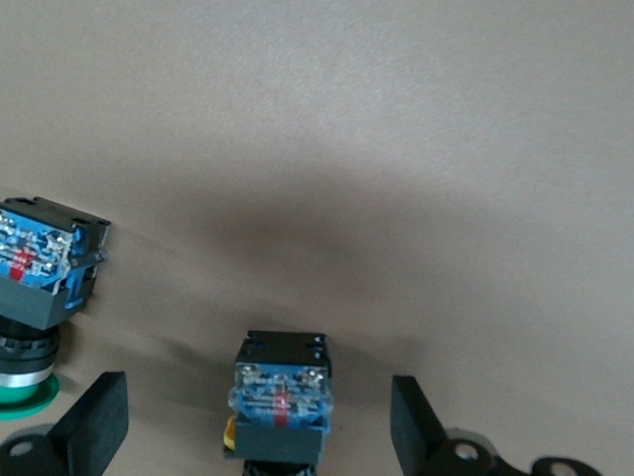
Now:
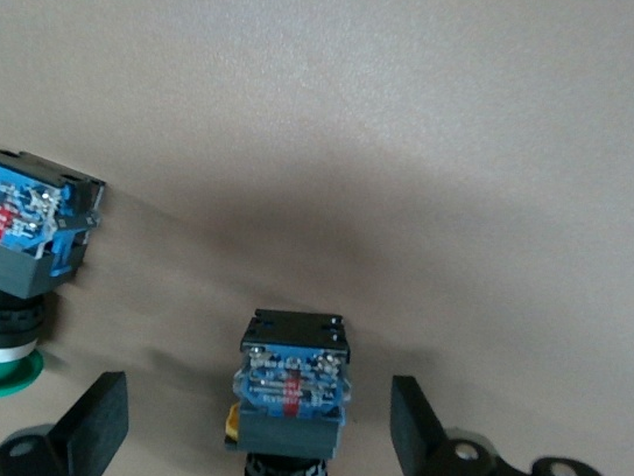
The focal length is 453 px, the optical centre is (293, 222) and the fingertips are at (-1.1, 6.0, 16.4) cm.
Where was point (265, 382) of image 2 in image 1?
[257, 397]
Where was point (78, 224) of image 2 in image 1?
[88, 261]
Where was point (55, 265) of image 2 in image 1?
[69, 298]
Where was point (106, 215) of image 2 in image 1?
[112, 250]
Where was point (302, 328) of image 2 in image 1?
[288, 347]
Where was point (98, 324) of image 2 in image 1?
[107, 347]
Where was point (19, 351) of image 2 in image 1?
[38, 376]
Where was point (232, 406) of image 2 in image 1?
[229, 419]
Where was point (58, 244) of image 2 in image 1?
[71, 280]
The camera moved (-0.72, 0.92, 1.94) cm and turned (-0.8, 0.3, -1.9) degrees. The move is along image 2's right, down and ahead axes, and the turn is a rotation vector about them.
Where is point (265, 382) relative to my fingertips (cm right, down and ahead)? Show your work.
In image 1: (257, 397)
Lens distortion: small
Corrected for the turn = (257, 397) rotated by (0.8, -0.3, 1.9) degrees = (249, 389)
Parallax in x = 249 − 265 = -16 px
Pixels from centre = 249 − 293 = -44 px
Depth = (focal length × move right − pixels from centre × move ahead) / parallax = (453 × (-0.72) − (-44) × 1.94) / (-16) = (-326.16 − (-85.36)) / (-16) = -240.8 / (-16) = 15.1 cm
Right of the camera = (x − centre x) × depth / focal length = (265 − 293) × 15.1 / 453 = -0.9 cm
Down from the camera = (y − centre y) × depth / focal length = (382 − 222) × 15.1 / 453 = 5.3 cm
Offset = (right, down, depth) − fingertips = (-0.9, 5.3, 15.1) − (-1.1, 6.0, 16.4) = (0.2, -0.7, -1.3) cm
Between the fingers? yes
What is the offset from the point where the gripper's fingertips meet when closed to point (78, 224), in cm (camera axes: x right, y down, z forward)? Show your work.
In image 1: (88, 261)
Lens distortion: small
Corrected for the turn = (88, 261) rotated by (0.8, -0.3, 1.9) degrees = (84, 248)
Parallax in y = 248 − 224 = 24 px
Pixels from centre = 248 − 222 = 26 px
Depth = (focal length × move down − pixels from centre × move ahead) / parallax = (453 × 0.92 − 26 × 1.94) / 24 = (416.76 − 50.44) / 24 = 366.32 / 24 = 15.3 cm
Right of the camera = (x − centre x) × depth / focal length = (78 − 293) × 15.3 / 453 = -7.3 cm
Down from the camera = (y − centre y) × depth / focal length = (224 − 222) × 15.3 / 453 = 0.1 cm
Offset = (right, down, depth) − fingertips = (-7.3, 0.1, 15.3) − (-1.1, 6.0, 16.4) = (-6.2, -5.9, -1.1) cm
Between the fingers? no
